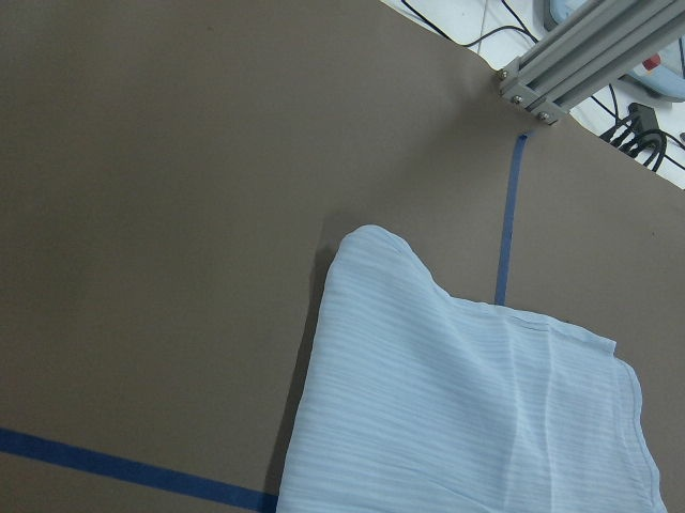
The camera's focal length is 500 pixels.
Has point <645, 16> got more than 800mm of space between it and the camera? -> No
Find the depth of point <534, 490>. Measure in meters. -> The camera is 0.35m from point <534, 490>.
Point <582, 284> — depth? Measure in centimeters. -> 44cm or so.
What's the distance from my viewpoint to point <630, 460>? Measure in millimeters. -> 398mm or so.
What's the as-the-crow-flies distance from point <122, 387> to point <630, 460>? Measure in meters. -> That's roughly 0.38m.
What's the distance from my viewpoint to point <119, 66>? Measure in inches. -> Estimated at 12in.
